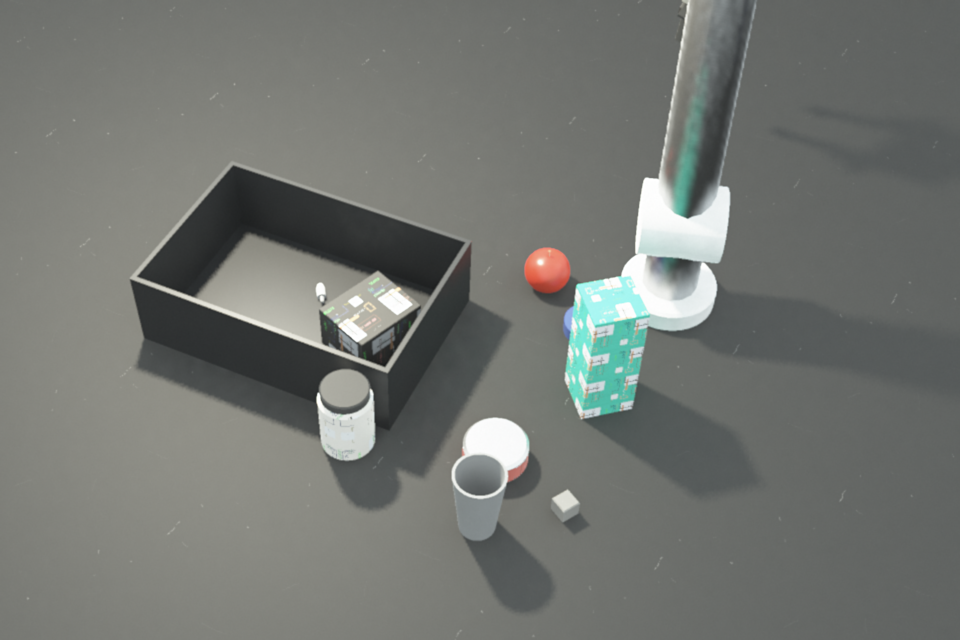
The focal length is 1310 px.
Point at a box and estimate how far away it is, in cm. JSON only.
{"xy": [369, 319], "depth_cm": 175.5}
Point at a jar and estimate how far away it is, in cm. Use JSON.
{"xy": [346, 414], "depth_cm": 161.6}
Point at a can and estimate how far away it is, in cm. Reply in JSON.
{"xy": [499, 443], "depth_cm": 167.2}
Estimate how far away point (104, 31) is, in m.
2.283
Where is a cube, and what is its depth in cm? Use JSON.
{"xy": [565, 506], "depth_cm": 162.3}
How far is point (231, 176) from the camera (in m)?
1.890
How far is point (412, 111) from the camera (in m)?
2.165
